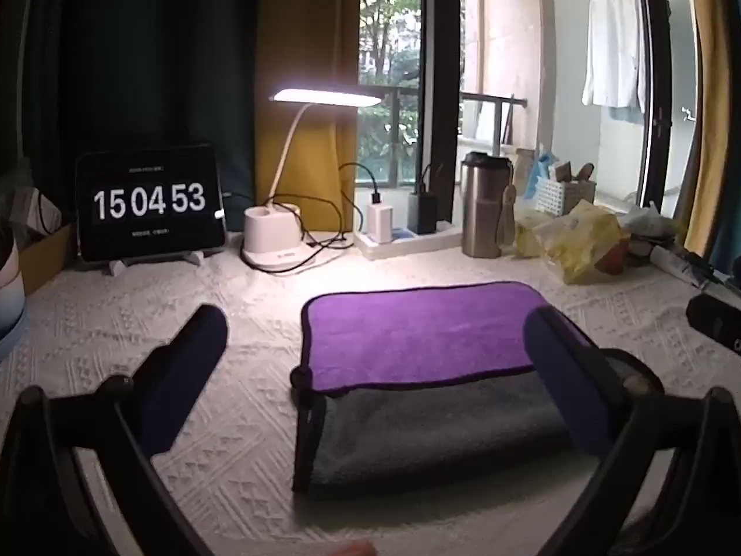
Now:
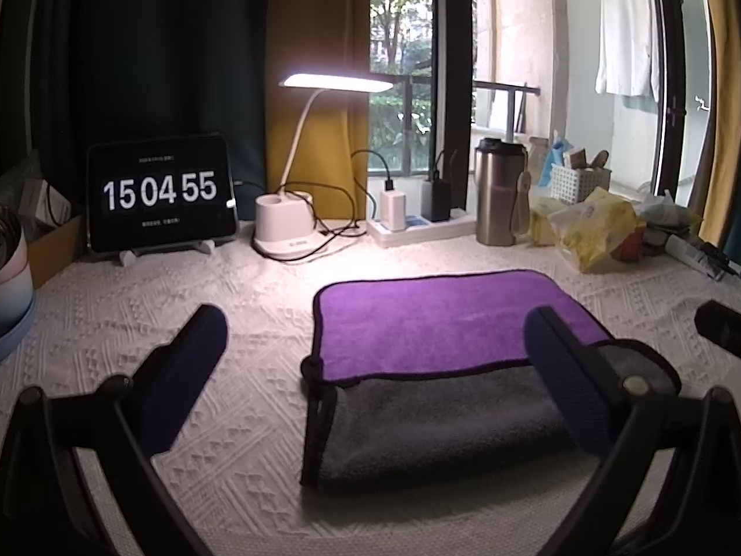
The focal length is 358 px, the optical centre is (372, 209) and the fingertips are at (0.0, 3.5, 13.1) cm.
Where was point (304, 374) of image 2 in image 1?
[293, 384]
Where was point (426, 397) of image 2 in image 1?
[413, 406]
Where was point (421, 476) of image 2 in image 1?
[408, 481]
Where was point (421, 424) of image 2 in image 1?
[408, 431]
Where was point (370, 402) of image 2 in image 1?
[359, 410]
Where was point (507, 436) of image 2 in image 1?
[493, 442]
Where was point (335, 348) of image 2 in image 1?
[324, 358]
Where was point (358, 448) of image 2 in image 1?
[348, 455]
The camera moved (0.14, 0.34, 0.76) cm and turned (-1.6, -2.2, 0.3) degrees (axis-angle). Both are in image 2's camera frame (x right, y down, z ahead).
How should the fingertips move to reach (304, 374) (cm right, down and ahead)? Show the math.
In image 1: (293, 384)
Lens distortion: too large to triangulate
Estimated depth ≈ 26.2 cm
Right of the camera ≈ -5.5 cm
Down from the camera ≈ 13.3 cm
Offset = (right, down, depth) - fingertips = (-5.5, 13.3, 26.2) - (0.0, 3.5, 13.1) = (-5.5, 9.8, 13.1) cm
Between the fingers? no
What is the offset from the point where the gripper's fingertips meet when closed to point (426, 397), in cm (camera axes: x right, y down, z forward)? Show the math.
In image 1: (413, 406)
Lens distortion: too large to triangulate
Estimated depth ≈ 24.0 cm
Right of the camera ≈ 4.1 cm
Down from the camera ≈ 14.2 cm
Offset = (right, down, depth) - fingertips = (4.1, 14.2, 24.0) - (0.0, 3.5, 13.1) = (4.1, 10.7, 10.9) cm
Between the fingers? no
